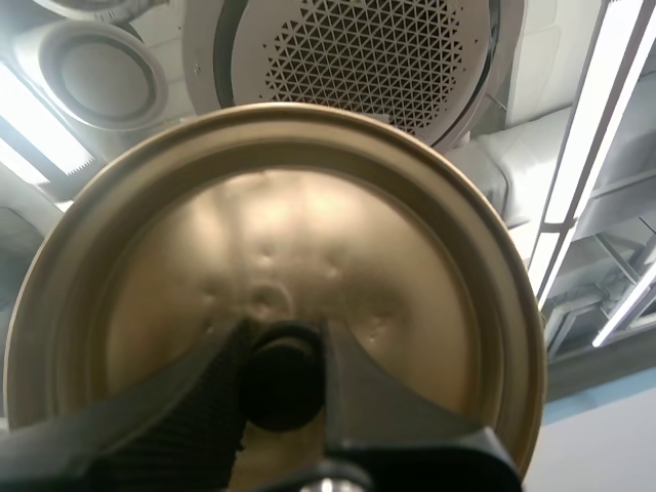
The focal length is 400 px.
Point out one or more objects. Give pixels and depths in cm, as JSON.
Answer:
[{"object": "lid", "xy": [278, 235], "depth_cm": 14.9}]

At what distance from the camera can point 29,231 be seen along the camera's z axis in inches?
84.06

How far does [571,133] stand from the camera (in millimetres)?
1571

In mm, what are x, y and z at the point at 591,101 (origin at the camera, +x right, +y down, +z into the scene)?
(942, -525, 1448)

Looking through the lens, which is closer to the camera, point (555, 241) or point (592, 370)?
point (555, 241)

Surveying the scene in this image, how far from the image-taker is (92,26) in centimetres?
99.2

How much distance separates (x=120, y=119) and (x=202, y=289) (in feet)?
3.976

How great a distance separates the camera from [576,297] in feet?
11.108

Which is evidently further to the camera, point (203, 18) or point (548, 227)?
point (548, 227)

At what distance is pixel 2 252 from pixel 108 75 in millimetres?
1719

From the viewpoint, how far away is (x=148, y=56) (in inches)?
42.08

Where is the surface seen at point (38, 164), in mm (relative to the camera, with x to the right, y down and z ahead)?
(-883, -239, 1173)

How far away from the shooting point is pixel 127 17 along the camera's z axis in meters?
1.127

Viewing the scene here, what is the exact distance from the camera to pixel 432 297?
150 mm

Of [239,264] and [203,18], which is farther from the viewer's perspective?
[203,18]

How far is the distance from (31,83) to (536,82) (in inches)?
75.74

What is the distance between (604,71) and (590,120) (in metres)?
0.205

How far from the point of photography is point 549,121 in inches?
77.31
